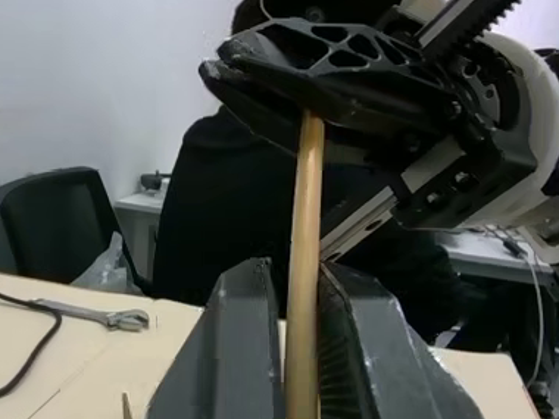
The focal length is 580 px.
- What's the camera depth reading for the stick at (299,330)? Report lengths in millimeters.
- The depth is 84 mm.
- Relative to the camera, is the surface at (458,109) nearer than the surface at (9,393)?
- Yes.
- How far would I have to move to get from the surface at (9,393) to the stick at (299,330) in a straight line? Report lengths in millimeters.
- Somewhere around 464 mm.
